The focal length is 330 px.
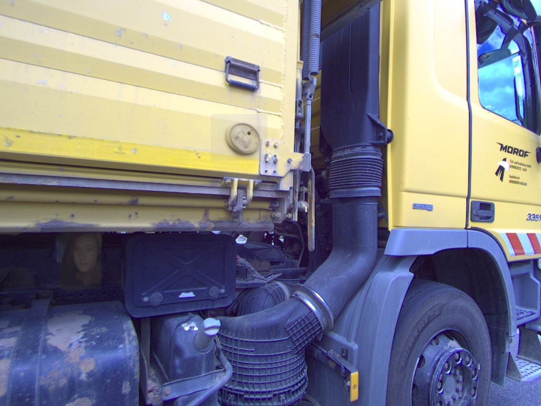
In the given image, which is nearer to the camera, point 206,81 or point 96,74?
point 206,81

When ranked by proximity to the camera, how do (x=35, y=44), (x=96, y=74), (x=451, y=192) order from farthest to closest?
(x=451, y=192), (x=96, y=74), (x=35, y=44)

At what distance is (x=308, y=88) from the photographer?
4.12 feet

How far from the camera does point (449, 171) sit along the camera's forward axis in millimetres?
1811

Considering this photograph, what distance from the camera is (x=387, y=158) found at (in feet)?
5.66

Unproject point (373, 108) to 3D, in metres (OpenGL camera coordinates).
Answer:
(0.51, 0.45, -1.63)

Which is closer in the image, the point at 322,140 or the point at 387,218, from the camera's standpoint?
the point at 387,218

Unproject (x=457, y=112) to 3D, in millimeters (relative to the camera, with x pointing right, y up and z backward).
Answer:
(980, 456, -1740)

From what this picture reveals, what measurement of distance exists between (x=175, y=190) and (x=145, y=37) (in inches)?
17.8

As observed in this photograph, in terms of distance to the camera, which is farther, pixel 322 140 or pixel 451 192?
pixel 322 140

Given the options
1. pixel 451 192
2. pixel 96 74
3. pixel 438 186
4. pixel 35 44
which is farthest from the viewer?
pixel 451 192

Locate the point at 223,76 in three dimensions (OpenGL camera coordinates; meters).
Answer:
(-0.15, 0.38, -1.05)

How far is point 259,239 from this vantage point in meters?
3.27

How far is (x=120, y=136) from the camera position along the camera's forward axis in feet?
4.16

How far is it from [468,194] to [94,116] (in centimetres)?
177

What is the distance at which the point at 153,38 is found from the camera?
40.4 inches

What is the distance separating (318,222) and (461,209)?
0.78 meters

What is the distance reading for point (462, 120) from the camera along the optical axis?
1763 millimetres

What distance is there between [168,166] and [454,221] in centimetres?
156

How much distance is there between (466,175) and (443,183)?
23 cm

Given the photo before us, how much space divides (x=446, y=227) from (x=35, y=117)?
6.22 feet

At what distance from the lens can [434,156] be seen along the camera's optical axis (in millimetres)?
1571

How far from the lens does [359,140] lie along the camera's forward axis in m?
1.61
